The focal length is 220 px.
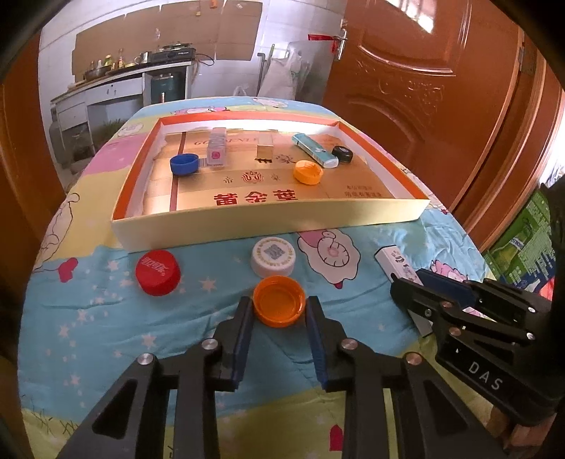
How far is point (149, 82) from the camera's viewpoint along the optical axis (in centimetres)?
100.2

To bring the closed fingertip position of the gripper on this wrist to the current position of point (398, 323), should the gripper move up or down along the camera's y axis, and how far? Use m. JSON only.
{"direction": "down", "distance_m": 0.020}

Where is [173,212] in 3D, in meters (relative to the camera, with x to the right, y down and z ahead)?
(-0.067, -0.022, 0.121)

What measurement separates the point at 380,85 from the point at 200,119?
2.320ft

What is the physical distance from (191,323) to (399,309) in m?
0.144

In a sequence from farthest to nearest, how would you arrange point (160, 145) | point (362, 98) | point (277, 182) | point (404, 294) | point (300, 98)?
point (300, 98), point (362, 98), point (160, 145), point (277, 182), point (404, 294)

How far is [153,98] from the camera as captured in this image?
3.684 feet

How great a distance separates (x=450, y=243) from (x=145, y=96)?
1.806 m

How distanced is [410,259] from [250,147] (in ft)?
0.744

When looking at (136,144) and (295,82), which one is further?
(295,82)

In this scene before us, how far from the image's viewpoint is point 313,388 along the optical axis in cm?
10.1

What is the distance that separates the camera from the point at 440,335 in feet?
0.276

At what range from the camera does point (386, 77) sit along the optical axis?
53.0 cm

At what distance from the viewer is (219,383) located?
2.44 inches

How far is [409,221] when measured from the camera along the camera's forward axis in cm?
21.6

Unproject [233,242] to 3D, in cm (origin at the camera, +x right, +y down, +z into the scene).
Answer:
(-3.5, -0.3, 15.7)

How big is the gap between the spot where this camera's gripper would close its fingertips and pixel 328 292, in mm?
35

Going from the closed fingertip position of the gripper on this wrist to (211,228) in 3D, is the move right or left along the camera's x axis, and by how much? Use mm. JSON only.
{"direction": "left", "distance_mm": 47}

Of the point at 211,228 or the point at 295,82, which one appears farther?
the point at 295,82

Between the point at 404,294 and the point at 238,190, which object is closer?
the point at 404,294

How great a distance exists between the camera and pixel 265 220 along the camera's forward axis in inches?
5.96

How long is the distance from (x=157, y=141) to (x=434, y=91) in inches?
27.92

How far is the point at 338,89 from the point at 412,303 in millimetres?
1041

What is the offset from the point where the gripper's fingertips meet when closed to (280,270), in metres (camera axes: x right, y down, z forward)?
(0.000, -0.020, 0.006)

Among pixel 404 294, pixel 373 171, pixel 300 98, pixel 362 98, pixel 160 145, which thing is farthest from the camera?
pixel 300 98

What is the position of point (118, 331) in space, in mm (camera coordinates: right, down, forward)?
(-98, 51, 96)

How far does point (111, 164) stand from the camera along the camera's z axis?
7.93 inches
